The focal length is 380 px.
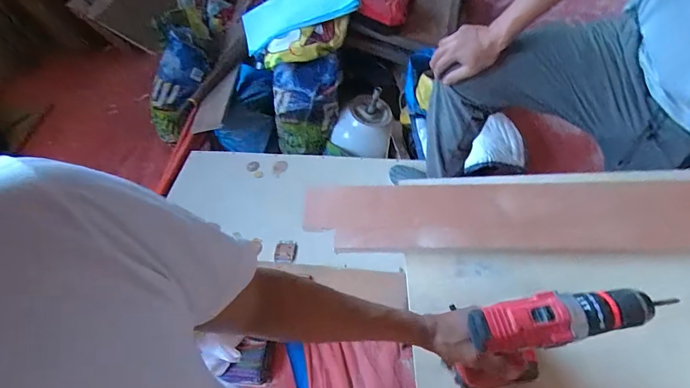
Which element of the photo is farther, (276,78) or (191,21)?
(191,21)

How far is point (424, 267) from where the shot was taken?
2.209ft

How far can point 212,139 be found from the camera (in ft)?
5.542

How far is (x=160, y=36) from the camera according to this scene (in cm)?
185.3

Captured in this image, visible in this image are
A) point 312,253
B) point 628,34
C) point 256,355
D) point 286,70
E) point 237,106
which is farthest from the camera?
point 237,106

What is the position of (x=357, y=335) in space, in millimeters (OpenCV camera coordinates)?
(15, 171, 456)

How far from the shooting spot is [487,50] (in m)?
0.756

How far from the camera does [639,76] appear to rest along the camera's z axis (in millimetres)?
729

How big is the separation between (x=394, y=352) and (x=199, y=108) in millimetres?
1246

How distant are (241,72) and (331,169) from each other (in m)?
0.709

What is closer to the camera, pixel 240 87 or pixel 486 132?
pixel 486 132

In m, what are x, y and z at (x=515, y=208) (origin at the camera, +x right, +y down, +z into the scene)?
(0.322, 0.026, 0.711)

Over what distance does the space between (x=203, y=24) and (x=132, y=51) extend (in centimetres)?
69.9

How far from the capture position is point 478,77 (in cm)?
79.4

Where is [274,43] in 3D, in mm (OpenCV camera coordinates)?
(-264, -570, 1424)

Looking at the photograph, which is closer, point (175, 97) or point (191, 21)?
point (175, 97)

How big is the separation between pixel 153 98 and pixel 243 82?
0.410 m

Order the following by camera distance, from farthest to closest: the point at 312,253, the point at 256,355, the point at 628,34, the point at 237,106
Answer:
the point at 237,106, the point at 256,355, the point at 312,253, the point at 628,34

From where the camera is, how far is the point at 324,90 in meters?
1.536

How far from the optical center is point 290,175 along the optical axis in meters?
1.309

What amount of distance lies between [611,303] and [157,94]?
1.775 m

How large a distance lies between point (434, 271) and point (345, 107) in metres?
1.263

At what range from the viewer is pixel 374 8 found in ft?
4.909
